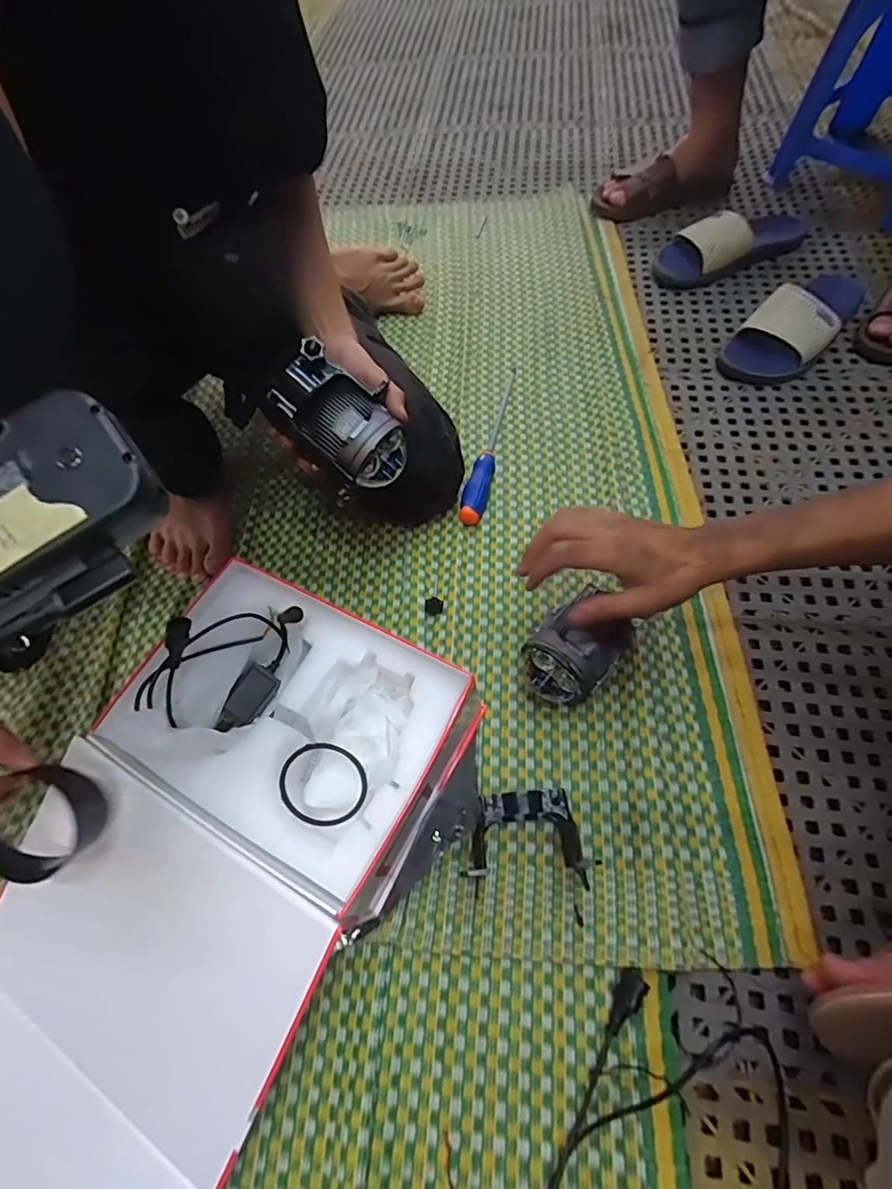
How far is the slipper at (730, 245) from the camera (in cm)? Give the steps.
Edges: (653, 278), (799, 220)
Physical span across the view ≈ 25.0 cm
Span in the image = √((799 - 653)² + (278 - 220)²) = 157 px
Focal length ≈ 540 px
Depth = focal length · physical span / span in the image = 540 · 25.0 / 157 = 86.0 cm
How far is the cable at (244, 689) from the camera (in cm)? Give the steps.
Edges: (134, 709), (302, 609)
Physical span across the view ≈ 18.8 cm
Span in the image = √((302 - 134)² + (709 - 609)²) = 196 px
Depth = focal length · physical span / span in the image = 540 · 18.8 / 196 = 51.8 cm
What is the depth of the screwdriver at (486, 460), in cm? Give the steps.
Edges: (513, 368), (466, 526)
Physical span across the view ≈ 22.3 cm
Span in the image = √((513 - 466)² + (526 - 368)²) = 165 px
Depth = focal length · physical span / span in the image = 540 · 22.3 / 165 = 73.0 cm
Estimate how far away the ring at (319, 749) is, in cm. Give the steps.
Edges: (278, 784), (368, 784)
Physical span across the view ≈ 8.1 cm
Span in the image = 368 - 278 = 90 px
Depth = focal length · physical span / span in the image = 540 · 8.1 / 90 = 48.6 cm
